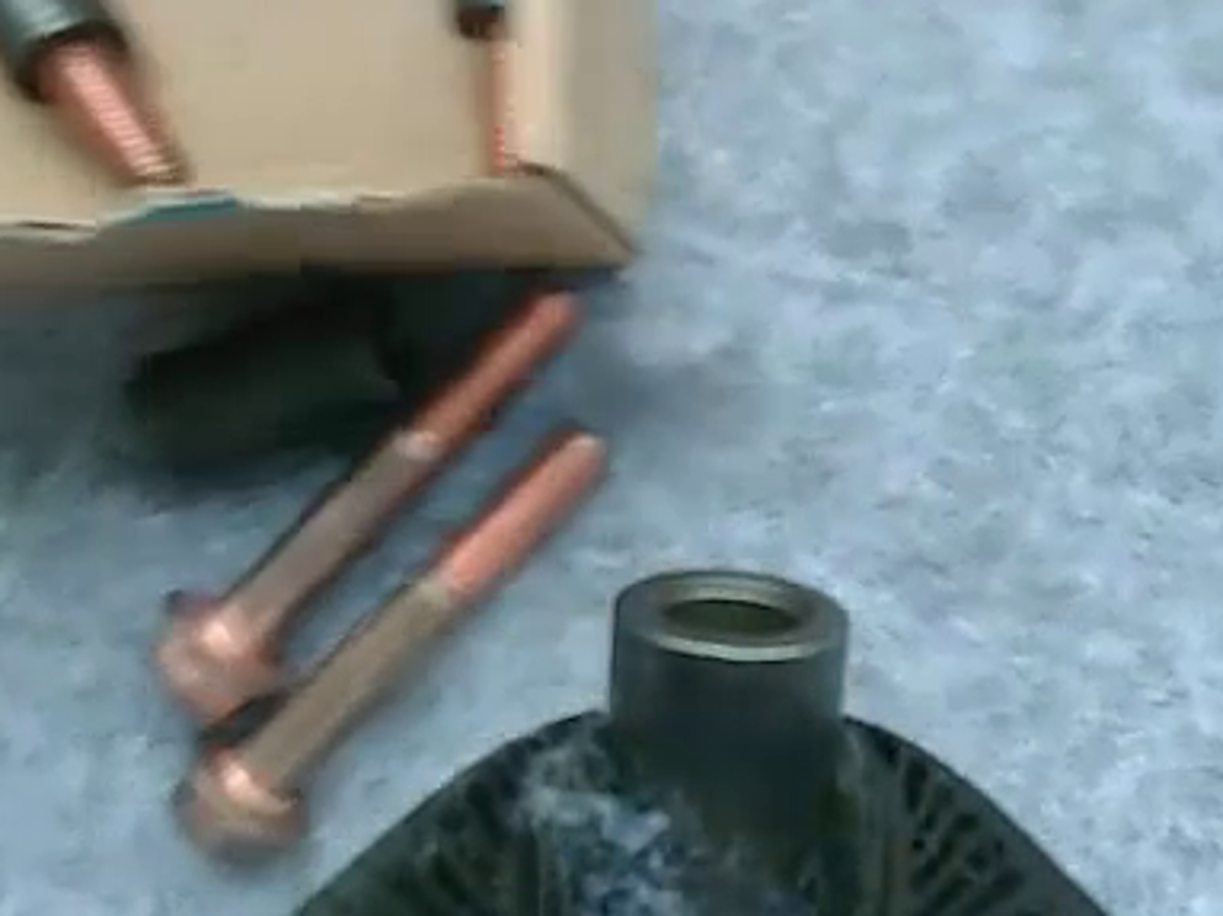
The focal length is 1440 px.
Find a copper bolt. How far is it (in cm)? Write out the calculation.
Pixel: (237, 802)
Edges: (201, 845), (601, 445)
Size in pixels = √((601 - 201)² + (845 - 445)²) = 566 px
Physical size ≈ 7.6 cm
Distance from the camera = focal length · physical size / size in pixels = 1440 · 7.6 / 566 = 19.3 cm
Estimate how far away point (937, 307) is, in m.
0.198
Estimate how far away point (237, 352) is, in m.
0.194
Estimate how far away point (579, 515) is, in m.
0.203
